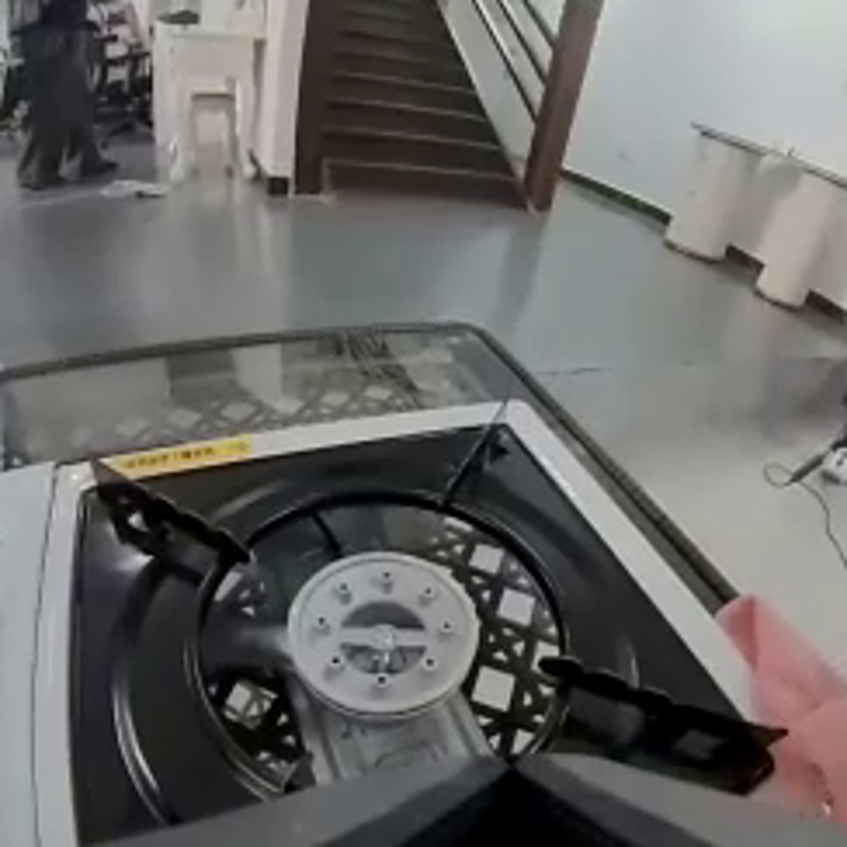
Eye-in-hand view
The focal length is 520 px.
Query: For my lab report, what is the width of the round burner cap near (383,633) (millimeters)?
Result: about 66 mm
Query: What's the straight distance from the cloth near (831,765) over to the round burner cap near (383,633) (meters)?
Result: about 0.166 m
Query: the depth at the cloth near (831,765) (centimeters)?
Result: about 14.9 cm
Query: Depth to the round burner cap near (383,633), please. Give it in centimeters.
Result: about 18.5 cm
